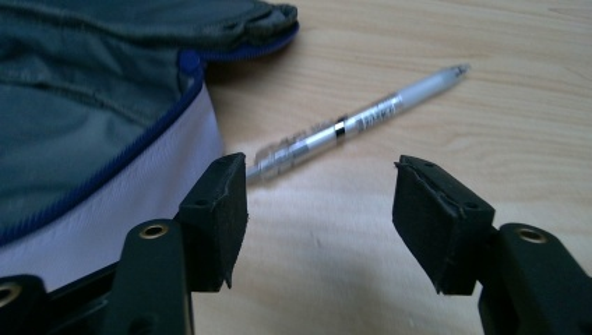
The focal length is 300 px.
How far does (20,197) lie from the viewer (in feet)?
0.472

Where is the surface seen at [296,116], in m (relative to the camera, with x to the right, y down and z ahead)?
(0.001, -0.029, 0.174)

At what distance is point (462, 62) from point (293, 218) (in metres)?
0.147

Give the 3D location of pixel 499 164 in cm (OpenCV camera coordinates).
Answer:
(10.2, -0.2, 15.1)

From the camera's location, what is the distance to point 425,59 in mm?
193

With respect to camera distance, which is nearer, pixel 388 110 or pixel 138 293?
pixel 138 293

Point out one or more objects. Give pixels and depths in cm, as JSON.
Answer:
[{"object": "pouch", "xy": [84, 105], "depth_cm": 17.6}]

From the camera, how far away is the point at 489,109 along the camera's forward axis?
0.169 m

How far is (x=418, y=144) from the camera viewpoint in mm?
159

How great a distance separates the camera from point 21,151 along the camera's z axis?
0.161m

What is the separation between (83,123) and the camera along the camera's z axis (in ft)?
0.553

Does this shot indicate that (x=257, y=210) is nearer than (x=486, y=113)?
Yes

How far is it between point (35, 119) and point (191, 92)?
0.112m

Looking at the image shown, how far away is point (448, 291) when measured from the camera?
0.076 metres

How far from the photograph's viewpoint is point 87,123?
0.168 meters

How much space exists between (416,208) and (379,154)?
7.4cm

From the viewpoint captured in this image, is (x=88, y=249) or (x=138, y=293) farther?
(x=88, y=249)
